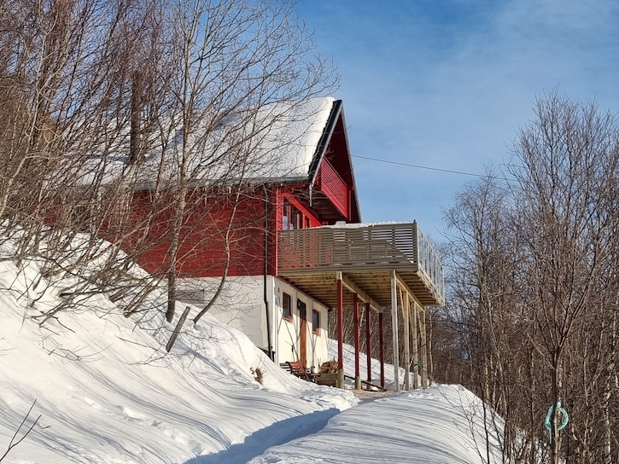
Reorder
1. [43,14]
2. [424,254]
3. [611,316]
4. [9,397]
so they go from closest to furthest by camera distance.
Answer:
[9,397]
[611,316]
[43,14]
[424,254]

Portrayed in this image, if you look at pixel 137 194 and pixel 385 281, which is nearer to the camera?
pixel 137 194

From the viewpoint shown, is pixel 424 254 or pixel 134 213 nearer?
pixel 134 213

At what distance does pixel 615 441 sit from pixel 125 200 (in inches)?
351

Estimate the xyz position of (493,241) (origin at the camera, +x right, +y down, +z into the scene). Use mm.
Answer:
(7365, 379, 34147)

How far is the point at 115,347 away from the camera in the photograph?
1272 centimetres

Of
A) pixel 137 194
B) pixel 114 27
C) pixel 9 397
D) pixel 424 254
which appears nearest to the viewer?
pixel 9 397

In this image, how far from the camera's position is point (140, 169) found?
15.5 meters

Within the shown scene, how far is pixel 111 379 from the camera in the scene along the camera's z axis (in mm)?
10854

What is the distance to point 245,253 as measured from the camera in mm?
22553

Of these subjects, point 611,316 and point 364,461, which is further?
point 611,316

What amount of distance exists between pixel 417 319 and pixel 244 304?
909cm

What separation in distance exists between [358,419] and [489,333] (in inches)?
111

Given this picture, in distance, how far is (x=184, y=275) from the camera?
20947 mm

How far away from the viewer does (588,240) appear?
44.5ft

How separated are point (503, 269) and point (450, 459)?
29.7 feet

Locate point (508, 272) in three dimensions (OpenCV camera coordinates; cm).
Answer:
(474, 96, 2035)

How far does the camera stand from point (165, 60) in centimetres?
1692

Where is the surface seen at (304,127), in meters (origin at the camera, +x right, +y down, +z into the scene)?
(-0.16, -3.11, 24.65)

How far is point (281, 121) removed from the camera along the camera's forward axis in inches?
958

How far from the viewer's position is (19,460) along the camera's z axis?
6.37 meters

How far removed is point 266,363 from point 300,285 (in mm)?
6192

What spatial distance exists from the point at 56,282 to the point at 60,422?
192 inches
